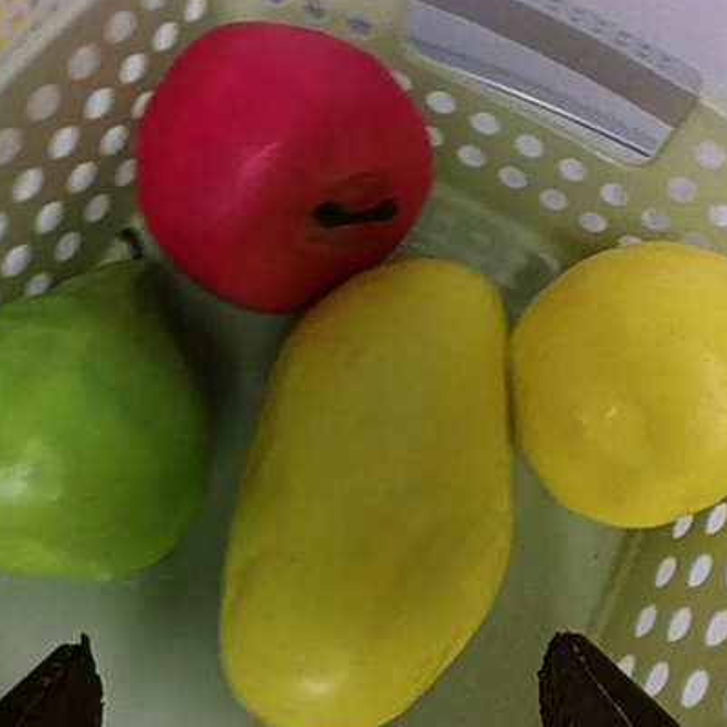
Q: Should the gripper head left in the camera's view if it wants to get sideways closer to the green fruit at (52, 426)?
A: Yes
Q: Which of the two gets the smaller horizontal pixel coordinate, the green fruit at (52, 426) or the red apple at (282, 163)?
A: The green fruit
Q: Pulling a string tight with the lemon at (649, 382) as the anchor and the yellow oblong fruit at (371, 492) as the far end, which way does it stretch in the image, left or right?
A: Left
Q: If a vertical line swept across the image from left to right, which would it hit last: the red apple at (282, 163) or the lemon at (649, 382)?
A: The lemon
